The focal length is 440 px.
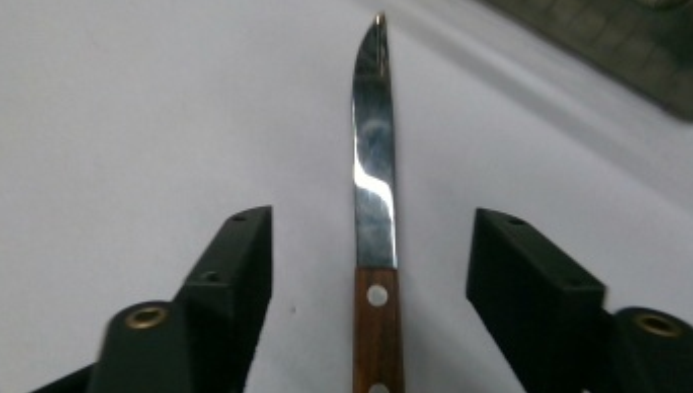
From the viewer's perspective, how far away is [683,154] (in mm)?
157

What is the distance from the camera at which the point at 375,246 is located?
0.470 ft

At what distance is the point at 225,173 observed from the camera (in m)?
0.156

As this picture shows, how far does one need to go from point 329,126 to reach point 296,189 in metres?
0.027

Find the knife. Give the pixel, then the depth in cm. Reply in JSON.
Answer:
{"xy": [375, 268], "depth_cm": 13.9}

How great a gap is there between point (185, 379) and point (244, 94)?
134 millimetres

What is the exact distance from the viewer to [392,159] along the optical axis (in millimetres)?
156

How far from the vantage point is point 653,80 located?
0.156 metres

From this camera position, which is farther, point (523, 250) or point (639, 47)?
point (639, 47)

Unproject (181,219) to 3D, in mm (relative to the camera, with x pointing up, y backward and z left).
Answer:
(-8, -150, 57)

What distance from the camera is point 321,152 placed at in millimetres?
159

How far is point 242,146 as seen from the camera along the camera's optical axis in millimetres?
160

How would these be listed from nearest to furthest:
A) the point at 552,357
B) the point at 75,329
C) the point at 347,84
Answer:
1. the point at 552,357
2. the point at 75,329
3. the point at 347,84

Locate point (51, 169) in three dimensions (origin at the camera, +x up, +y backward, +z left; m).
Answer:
(0.010, -0.158, 0.110)

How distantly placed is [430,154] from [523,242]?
0.252 ft

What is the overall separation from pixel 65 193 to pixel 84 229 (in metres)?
0.017

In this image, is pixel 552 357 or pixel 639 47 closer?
pixel 552 357

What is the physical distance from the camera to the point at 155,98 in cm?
16.9
